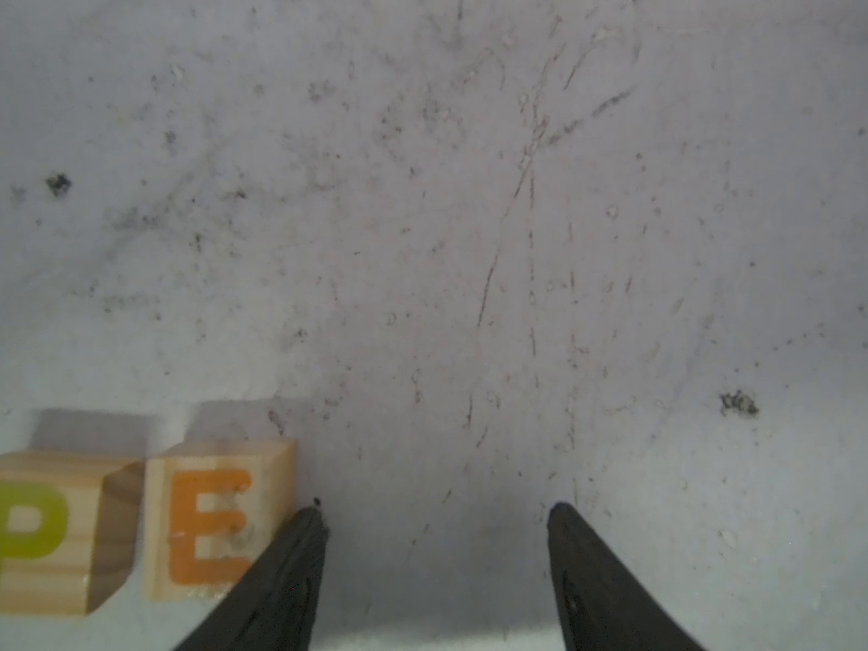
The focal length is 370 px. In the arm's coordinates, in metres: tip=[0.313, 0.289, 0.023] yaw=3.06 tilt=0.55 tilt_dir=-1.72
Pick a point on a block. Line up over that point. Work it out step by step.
Block: at (46, 509)
Spot straight below the gripper: (434, 515)
Gap right in the picture ≈ -0.087 m
Gap up in the picture ≈ 0.009 m
Picture right, in the arm's axes = (cos(yaw), sin(yaw)) = (cos(3.06), sin(3.06)) = (-0.997, 0.082)
Picture up, in the arm's axes = (-sin(yaw), cos(yaw)) = (-0.082, -0.997)
Move = gap right * picture right + gap up * picture up = -0.087 * (-0.997, 0.082) + 0.009 * (-0.082, -0.997) = (0.086, -0.016) m
Target = tip + move = (0.313, 0.289) + (0.086, -0.016) = (0.399, 0.273) m
Length of the move = sqrt(0.086^2 + (-0.016)^2) = 0.087 m
Lined up before the move (within 0.02 m)? 0.087 >= 0.02, so no
